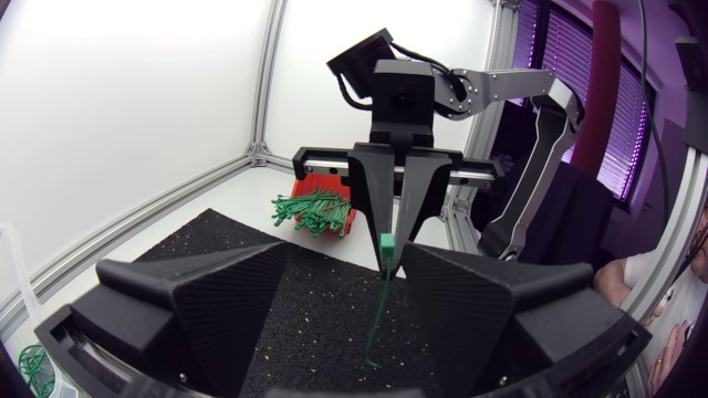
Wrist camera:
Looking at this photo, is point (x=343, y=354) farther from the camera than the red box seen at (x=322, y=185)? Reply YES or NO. NO
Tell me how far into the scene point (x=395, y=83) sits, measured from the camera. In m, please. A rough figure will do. 0.16 m, roughly.
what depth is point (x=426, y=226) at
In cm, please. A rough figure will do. It's 69 cm away.
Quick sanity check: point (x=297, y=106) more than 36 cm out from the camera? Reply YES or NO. YES
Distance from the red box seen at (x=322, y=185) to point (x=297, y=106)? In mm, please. Close to 292 mm.
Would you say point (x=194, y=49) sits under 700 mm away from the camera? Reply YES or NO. YES
